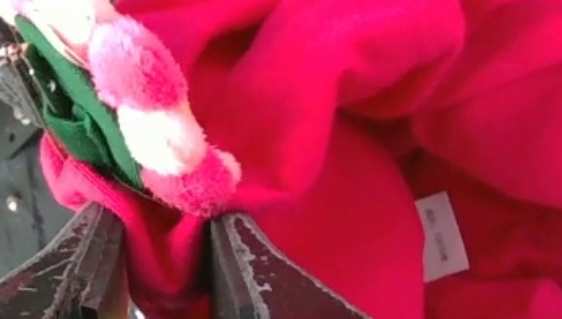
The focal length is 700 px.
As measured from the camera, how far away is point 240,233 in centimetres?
11.4

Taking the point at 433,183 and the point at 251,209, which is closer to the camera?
the point at 251,209

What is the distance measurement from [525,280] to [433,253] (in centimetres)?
2.8

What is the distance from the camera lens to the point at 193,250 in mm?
131

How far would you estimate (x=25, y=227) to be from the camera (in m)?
0.382

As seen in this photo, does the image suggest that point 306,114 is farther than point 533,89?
No

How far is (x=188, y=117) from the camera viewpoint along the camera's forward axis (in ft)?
0.380

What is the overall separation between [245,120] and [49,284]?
77 mm

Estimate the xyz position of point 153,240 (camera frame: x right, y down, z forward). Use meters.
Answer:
(-0.024, 0.015, 0.130)

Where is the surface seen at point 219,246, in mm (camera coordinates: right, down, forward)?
(-10, 14, 114)

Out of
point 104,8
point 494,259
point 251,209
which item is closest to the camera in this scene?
point 104,8

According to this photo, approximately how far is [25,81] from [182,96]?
43 millimetres

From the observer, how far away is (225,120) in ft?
0.529

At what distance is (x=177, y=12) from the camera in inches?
6.86

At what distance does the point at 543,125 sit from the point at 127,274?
0.120 metres

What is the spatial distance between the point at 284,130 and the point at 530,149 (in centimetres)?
7.7

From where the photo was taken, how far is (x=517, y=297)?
0.659 ft

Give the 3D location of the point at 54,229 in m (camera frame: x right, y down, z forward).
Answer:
(-0.122, 0.037, 0.366)

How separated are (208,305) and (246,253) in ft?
0.121

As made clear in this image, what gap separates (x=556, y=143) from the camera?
0.192 m

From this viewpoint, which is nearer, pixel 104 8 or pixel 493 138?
pixel 104 8

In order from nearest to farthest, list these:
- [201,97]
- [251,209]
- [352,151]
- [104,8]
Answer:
[104,8]
[251,209]
[201,97]
[352,151]

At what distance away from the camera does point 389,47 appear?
0.158 meters
